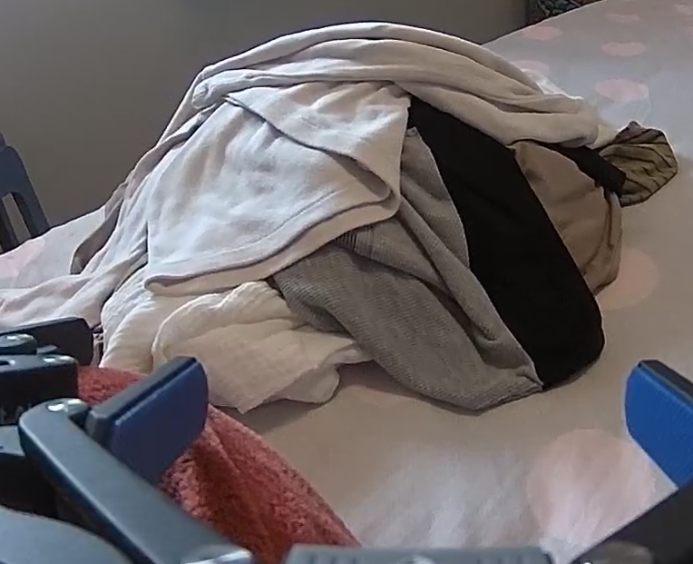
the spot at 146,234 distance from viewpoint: 0.48 metres
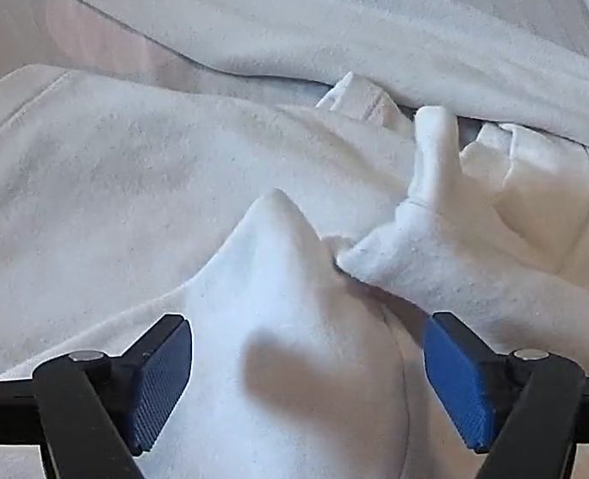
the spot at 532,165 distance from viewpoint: 0.24 metres
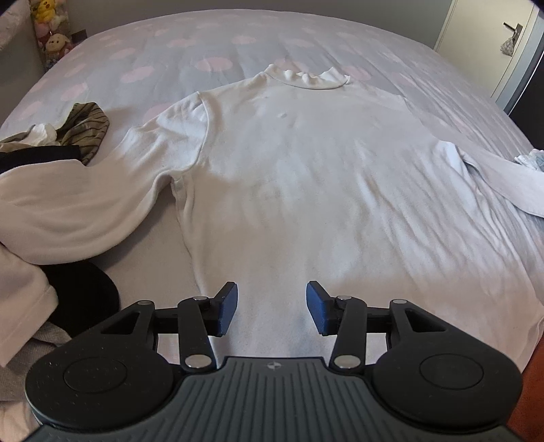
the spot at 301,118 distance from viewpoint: 0.33 metres
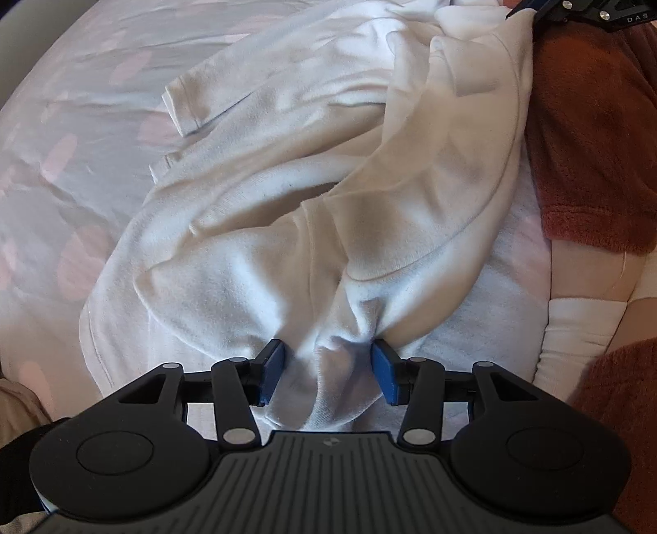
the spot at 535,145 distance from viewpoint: 0.18 metres
